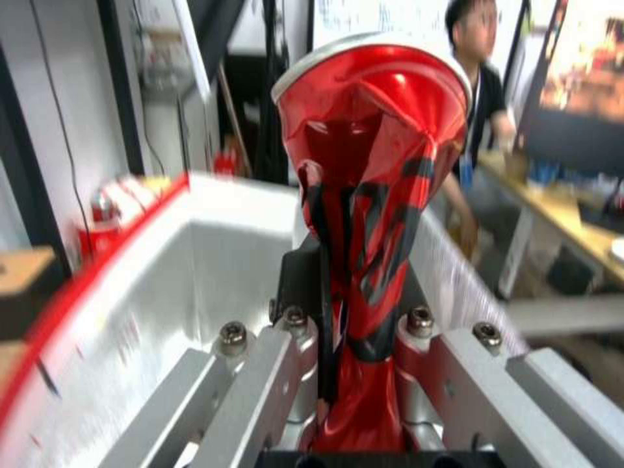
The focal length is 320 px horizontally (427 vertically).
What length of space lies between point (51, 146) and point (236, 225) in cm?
72.1

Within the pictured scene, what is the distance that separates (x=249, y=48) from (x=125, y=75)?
1474 mm

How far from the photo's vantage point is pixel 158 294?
0.243m

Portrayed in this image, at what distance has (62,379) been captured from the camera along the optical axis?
163mm

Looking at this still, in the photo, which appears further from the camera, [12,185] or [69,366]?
[12,185]

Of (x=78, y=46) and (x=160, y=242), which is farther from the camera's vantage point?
(x=78, y=46)

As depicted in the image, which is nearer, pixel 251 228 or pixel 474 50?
pixel 251 228

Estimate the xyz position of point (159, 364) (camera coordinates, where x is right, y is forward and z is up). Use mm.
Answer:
(-124, 250, -78)

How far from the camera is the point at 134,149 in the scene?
1141 millimetres

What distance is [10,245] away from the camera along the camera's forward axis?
63.4 centimetres

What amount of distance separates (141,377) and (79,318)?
0.221ft

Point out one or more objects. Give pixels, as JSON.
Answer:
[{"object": "red drink can", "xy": [373, 176]}]

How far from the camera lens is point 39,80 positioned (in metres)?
0.691

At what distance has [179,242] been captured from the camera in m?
0.267

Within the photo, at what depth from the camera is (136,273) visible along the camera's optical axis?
0.718 ft

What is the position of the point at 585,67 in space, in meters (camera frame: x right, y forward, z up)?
(0.787, 0.898, 0.363)

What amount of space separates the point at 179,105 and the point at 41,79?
859mm

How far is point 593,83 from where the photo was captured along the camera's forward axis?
90.3 cm
